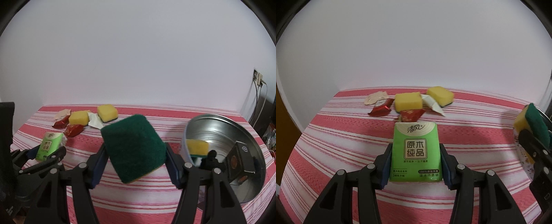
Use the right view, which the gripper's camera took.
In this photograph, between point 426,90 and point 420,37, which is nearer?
point 420,37

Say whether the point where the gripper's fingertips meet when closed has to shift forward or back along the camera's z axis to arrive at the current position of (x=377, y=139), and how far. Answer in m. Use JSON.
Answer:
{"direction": "forward", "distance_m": 0.076}

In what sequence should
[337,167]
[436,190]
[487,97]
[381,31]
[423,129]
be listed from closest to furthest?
1. [423,129]
2. [436,190]
3. [337,167]
4. [381,31]
5. [487,97]

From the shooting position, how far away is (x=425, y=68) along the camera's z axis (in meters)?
0.339

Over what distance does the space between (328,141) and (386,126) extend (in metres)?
0.161

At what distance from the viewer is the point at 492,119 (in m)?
0.239

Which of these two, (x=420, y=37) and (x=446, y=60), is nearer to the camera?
(x=420, y=37)

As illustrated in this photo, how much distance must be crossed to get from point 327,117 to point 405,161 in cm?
34.5

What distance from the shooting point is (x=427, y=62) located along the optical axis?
32.5 centimetres

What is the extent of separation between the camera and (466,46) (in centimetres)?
26.4

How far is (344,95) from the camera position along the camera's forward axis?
1.250 ft

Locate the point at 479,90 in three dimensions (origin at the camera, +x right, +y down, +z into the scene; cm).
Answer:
(26.4, -11.5, 36.0)

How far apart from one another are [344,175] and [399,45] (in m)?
0.370

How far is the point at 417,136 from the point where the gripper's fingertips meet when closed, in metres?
0.033

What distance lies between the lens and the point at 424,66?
33.7 cm

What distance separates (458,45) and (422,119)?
273 mm

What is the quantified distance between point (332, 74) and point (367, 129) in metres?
0.395

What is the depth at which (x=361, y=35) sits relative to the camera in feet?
0.858

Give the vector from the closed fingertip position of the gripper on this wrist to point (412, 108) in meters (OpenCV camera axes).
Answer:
(-0.002, -0.058, 0.121)

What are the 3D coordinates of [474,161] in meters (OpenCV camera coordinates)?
(0.108, 0.077, 0.159)

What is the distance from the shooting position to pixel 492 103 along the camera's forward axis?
29.4 cm

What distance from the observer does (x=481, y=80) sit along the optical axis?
332 millimetres

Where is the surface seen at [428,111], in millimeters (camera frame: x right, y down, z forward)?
(37, -17, 267)

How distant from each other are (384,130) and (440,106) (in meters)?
0.155

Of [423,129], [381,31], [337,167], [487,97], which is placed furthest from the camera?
[487,97]

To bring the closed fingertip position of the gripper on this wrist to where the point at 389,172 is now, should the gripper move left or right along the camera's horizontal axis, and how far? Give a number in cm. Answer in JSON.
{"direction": "left", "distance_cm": 2.2}
